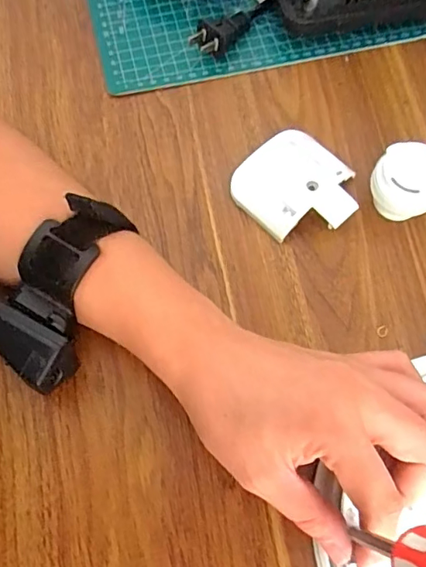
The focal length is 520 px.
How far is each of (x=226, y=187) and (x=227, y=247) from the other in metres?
0.045

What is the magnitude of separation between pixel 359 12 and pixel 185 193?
0.199m

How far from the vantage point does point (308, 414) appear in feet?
0.758

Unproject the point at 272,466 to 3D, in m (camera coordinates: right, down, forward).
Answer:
(0.029, 0.089, 0.243)

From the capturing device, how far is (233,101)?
1.288ft

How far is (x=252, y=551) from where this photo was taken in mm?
275

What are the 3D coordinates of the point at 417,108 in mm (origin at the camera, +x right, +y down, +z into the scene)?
(151, -129, 394)

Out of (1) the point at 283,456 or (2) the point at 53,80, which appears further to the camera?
(2) the point at 53,80

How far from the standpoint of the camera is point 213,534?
278 millimetres

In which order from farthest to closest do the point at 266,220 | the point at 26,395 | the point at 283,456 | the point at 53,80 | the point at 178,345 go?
1. the point at 53,80
2. the point at 266,220
3. the point at 26,395
4. the point at 178,345
5. the point at 283,456

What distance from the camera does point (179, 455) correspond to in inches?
11.60

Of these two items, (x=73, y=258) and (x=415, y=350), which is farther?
(x=415, y=350)

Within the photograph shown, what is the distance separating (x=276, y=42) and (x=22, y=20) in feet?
0.654

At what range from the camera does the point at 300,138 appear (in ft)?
1.216

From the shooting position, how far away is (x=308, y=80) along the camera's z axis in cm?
40.2

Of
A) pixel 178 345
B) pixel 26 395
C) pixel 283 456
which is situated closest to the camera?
pixel 283 456

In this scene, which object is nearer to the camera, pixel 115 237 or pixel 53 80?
pixel 115 237

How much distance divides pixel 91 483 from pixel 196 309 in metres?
0.118

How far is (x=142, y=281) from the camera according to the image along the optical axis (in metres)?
0.279

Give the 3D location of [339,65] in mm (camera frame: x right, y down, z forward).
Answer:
(97, -165, 408)

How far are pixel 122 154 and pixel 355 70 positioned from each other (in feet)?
0.618

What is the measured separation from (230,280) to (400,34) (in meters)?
0.249

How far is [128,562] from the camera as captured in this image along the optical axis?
271 millimetres
